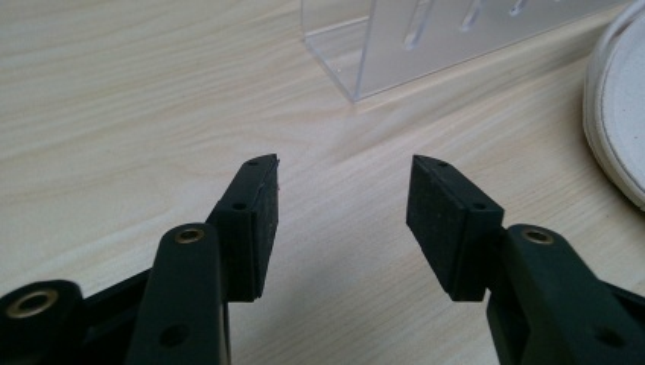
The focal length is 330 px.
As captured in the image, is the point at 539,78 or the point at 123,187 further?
the point at 539,78

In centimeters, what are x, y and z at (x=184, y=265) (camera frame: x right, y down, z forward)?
(-2.7, 1.6, 6.4)

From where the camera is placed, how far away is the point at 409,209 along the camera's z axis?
11.5 cm

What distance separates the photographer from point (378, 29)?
149mm

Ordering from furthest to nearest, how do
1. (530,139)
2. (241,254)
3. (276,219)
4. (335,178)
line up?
(530,139) > (335,178) > (276,219) > (241,254)

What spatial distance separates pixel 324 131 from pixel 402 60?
5.6cm

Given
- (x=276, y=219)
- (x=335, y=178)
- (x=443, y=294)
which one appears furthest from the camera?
(x=335, y=178)

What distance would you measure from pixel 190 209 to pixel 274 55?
11.2 centimetres

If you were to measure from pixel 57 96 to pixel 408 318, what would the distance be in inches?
8.32

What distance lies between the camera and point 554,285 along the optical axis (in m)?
0.058

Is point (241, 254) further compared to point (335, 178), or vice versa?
point (335, 178)

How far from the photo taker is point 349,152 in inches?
6.76

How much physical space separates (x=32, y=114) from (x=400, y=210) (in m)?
0.195

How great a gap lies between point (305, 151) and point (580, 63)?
0.202 metres

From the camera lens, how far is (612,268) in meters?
0.148

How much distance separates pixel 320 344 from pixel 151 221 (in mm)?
90

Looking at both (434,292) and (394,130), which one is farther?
(394,130)

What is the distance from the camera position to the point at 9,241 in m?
0.137

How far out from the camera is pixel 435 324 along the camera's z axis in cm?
13.0

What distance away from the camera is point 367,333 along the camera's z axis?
127 millimetres

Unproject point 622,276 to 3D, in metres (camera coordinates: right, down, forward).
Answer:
(0.134, 0.042, 0.146)

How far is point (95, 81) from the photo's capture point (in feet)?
0.611

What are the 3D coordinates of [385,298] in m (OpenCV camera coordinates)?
(0.026, 0.047, 0.135)
